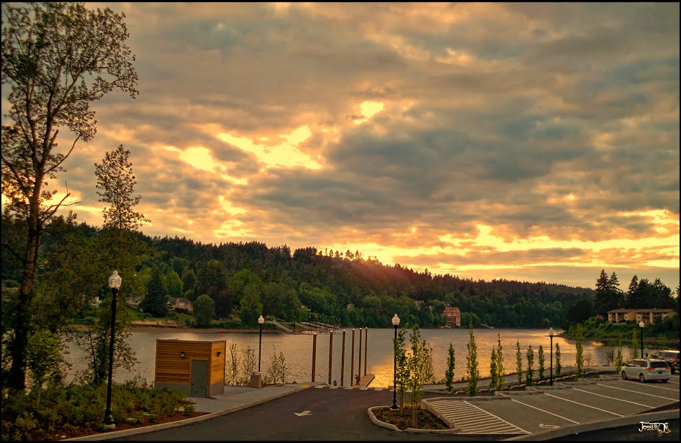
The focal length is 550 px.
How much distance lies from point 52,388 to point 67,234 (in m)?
9.12

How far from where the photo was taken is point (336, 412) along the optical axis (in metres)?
27.7

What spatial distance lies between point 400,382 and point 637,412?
11545mm

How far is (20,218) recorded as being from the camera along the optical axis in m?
29.6

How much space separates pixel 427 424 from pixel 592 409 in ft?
32.3

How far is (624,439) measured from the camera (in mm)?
20562

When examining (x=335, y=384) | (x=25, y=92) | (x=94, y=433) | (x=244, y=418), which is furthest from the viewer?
(x=335, y=384)

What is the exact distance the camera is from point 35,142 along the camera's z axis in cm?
3005

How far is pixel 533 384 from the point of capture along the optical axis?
1635 inches

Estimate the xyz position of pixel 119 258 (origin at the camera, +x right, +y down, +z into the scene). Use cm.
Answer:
(-1283, 214, 3219)

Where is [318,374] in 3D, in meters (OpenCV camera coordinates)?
(-2.78, 19.66, 71.44)

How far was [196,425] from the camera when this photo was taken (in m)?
23.4

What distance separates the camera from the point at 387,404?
1249 inches

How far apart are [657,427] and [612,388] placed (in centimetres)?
1505

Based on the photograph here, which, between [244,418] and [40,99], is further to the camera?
[40,99]

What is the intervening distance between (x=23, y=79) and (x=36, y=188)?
235 inches

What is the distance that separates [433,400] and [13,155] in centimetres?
2646

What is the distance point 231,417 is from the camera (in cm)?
2562

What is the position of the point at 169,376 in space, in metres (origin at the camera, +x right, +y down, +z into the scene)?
(-9.94, 8.97, 32.19)

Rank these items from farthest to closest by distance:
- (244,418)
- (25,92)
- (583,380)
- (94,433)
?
1. (583,380)
2. (25,92)
3. (244,418)
4. (94,433)

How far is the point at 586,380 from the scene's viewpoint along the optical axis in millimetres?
41250

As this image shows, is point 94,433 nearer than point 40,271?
Yes
